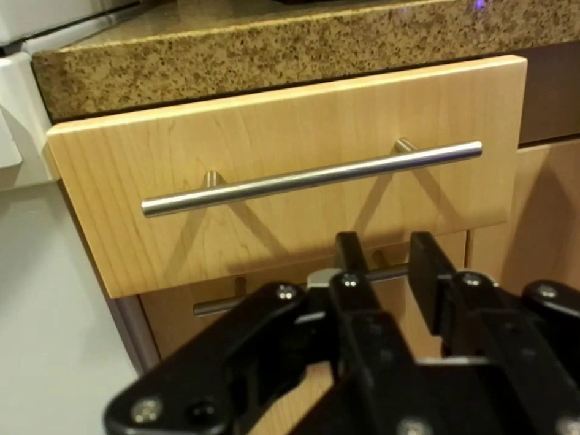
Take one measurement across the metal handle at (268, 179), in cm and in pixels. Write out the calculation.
Actual size ≈ 20.4 cm
Edge pixels: (142, 203), (477, 141)
Size in the image = sqrt((477 - 142)^2 + (203 - 141)^2) = 341 px
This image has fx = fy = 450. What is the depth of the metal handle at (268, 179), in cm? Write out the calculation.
Depth = focal length * actual size / size in the image = 450 * 20.4 / 341 = 26.9 cm
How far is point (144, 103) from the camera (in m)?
0.285
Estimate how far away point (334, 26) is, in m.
0.284
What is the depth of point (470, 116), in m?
0.301
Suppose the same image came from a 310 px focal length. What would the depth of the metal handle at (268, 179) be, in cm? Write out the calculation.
Depth = focal length * actual size / size in the image = 310 * 20.4 / 341 = 18.5 cm
